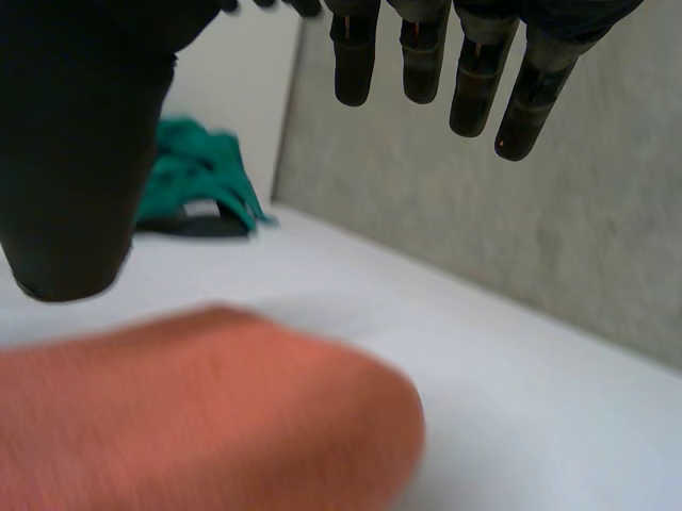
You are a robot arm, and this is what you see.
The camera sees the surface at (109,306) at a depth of 36.9 cm.
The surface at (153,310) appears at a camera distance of 37.9 cm.
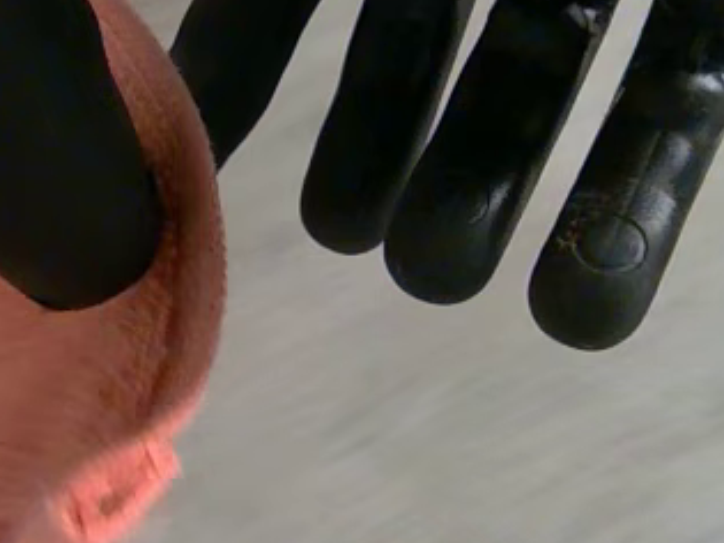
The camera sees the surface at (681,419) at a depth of 58.7 cm.
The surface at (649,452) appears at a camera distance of 58.1 cm.
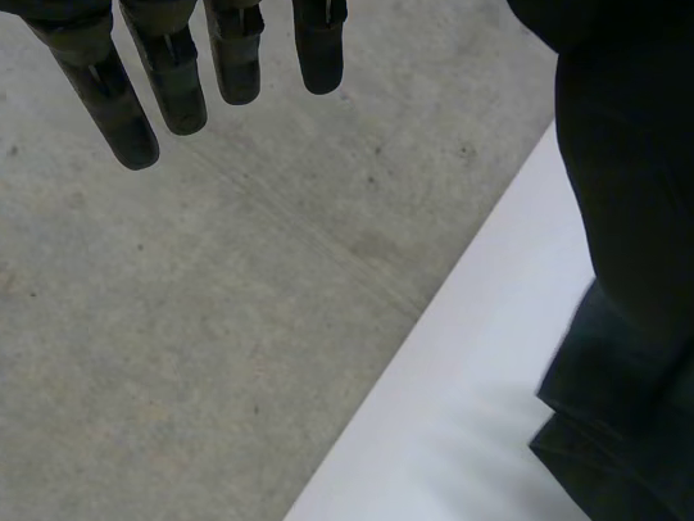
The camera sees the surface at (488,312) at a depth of 46.1 cm.
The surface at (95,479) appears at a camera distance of 53.1 cm.
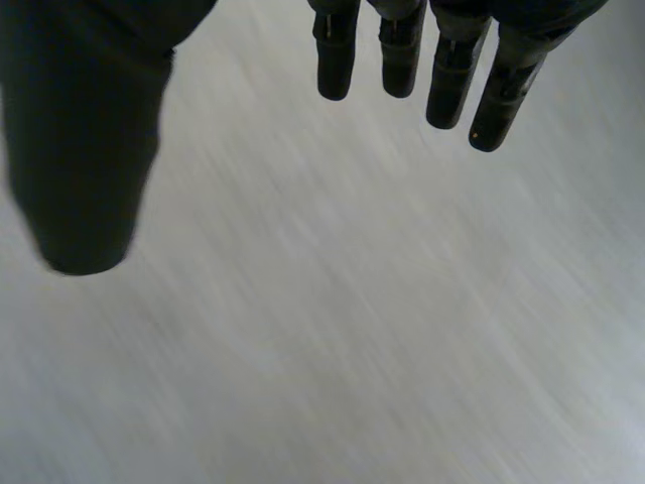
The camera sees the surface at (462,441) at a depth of 83.7 cm.
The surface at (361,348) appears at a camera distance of 71.8 cm.
